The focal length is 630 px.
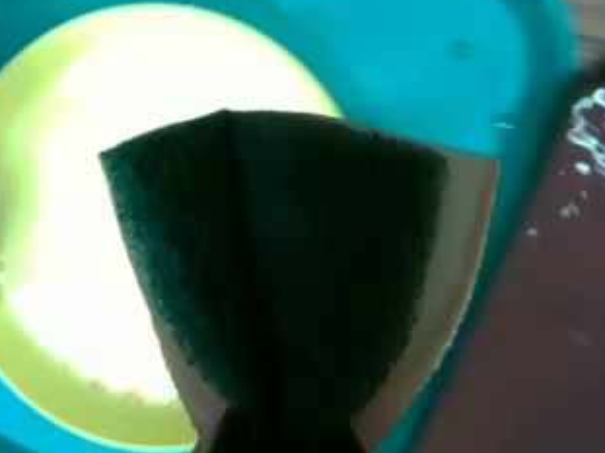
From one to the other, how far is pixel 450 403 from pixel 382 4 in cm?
17.0

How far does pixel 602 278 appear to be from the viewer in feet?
0.85

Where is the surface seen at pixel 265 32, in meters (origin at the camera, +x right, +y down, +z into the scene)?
(-0.016, -0.084, 0.268)

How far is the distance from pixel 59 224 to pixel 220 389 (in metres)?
0.22

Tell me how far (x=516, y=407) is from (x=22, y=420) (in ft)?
0.73

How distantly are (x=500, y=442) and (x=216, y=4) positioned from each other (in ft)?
0.73

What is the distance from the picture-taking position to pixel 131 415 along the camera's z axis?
0.28m

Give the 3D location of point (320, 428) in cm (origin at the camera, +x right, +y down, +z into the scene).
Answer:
(0.2, 2.5, 8.0)

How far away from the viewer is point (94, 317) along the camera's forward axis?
0.935 feet

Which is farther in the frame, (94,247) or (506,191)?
(94,247)

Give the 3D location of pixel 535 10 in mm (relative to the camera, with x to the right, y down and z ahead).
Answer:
(92, -85, 246)

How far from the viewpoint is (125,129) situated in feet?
0.90

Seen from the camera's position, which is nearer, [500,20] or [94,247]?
[500,20]

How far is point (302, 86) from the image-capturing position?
26.0 centimetres

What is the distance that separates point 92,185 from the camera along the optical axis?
0.28 metres

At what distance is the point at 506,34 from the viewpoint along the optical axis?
256 millimetres

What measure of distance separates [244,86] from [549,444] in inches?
7.71

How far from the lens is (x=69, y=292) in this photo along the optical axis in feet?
0.94

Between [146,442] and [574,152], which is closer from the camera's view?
[574,152]

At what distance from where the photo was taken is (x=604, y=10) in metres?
0.25

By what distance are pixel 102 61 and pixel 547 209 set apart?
20.0 cm
